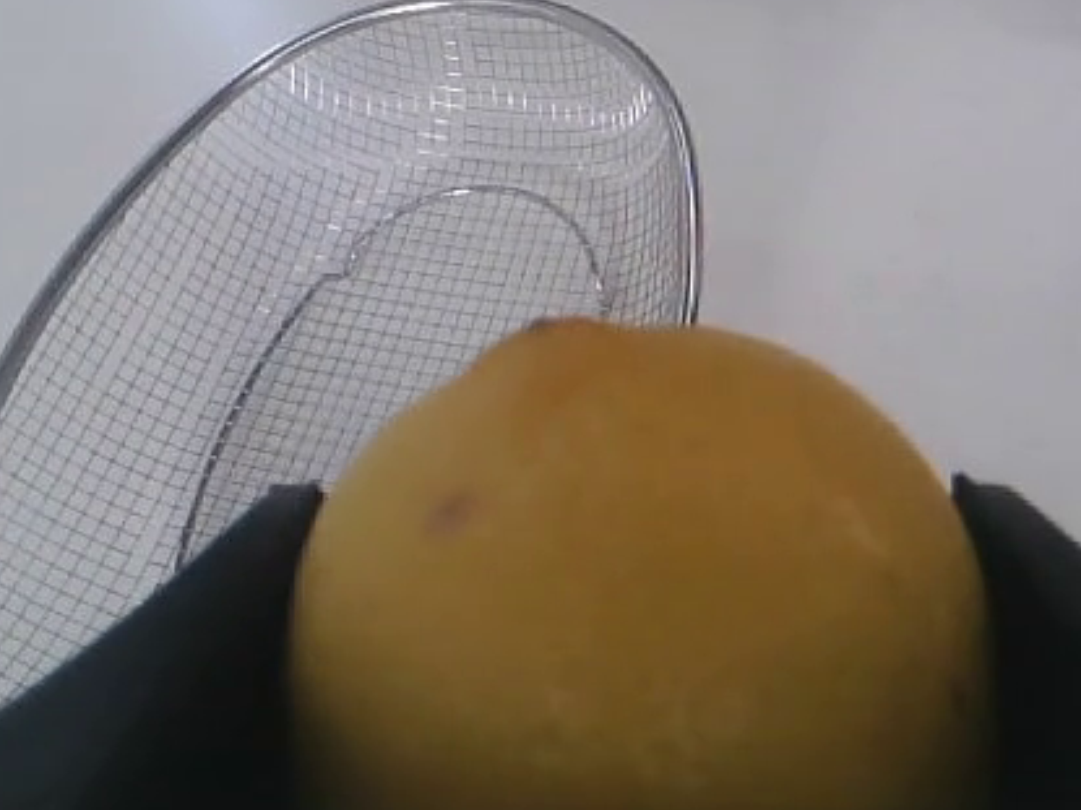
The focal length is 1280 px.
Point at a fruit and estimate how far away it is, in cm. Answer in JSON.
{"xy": [642, 623], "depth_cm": 8.3}
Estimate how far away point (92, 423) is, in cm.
42.3
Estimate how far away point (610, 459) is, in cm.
9.0
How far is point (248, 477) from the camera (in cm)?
43.0
